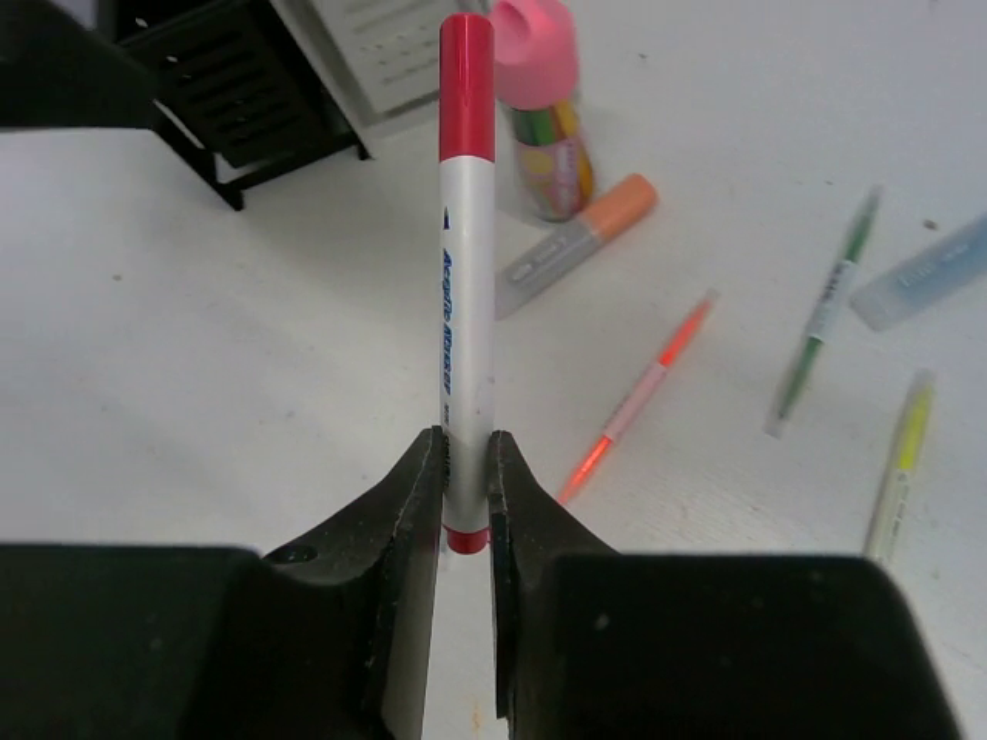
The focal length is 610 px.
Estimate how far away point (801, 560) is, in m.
0.03
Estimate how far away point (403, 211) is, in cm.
40.5
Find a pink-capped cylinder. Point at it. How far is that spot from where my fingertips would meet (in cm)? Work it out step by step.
Where the fingertips would meet: pixel (468, 446), depth ≈ 14.9 cm
Pink-capped cylinder: pixel (535, 57), depth ≈ 26.2 cm
Ahead = object depth - fingertip depth = 26.2 - 14.9 = 11.3 cm
Right of the fingertips ≈ 2.5 cm
Down from the fingertips ≈ -15.7 cm
Distance = sqrt(ahead^2 + right^2 + down^2) = sqrt(11.3^2 + 2.5^2 + (-15.7)^2) = 19.5 cm
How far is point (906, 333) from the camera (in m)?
0.30
